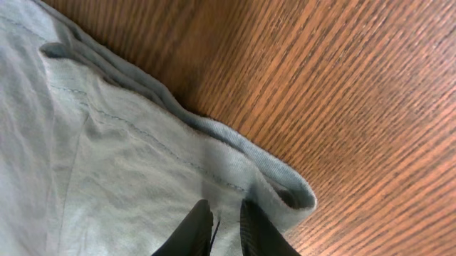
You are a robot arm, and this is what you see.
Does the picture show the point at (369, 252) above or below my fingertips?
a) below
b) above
a) below
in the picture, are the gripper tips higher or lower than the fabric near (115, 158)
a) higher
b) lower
b) lower
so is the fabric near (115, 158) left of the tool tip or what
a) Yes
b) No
a) Yes
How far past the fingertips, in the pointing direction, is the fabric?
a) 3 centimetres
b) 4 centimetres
a) 3 centimetres
